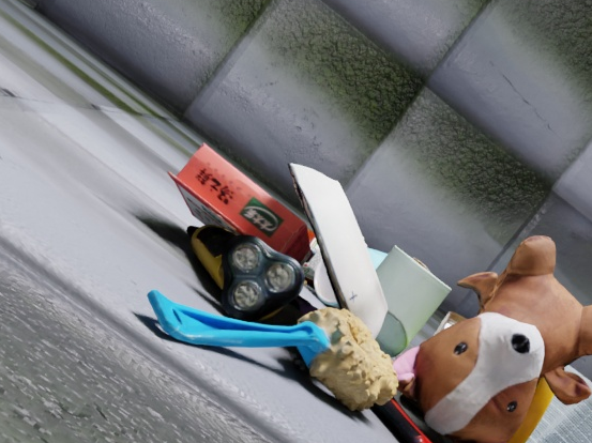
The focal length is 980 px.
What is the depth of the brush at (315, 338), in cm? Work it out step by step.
Edge pixels: (149, 292), (397, 391)
Actual size across the line of sight: about 16.8 cm
Size in the image = sqrt((397 - 149)^2 + (391 - 292)^2) = 267 px
Distance = focal length * actual size / size in the image = 980 * 16.8 / 267 = 61.7 cm
